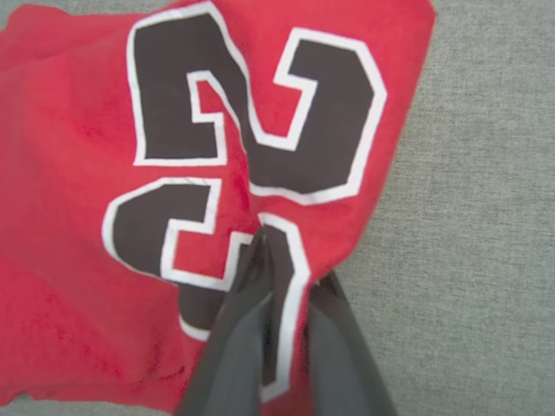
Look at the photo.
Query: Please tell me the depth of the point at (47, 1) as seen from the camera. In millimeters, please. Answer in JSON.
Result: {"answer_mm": 192}
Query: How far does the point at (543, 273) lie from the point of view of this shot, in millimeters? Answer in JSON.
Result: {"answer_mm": 136}
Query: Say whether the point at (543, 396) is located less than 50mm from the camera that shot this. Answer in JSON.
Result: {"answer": false}
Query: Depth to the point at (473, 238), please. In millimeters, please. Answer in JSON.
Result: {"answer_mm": 141}
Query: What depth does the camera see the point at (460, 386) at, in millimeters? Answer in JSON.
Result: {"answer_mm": 137}
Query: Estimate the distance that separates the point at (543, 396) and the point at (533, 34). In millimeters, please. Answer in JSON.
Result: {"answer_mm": 139}
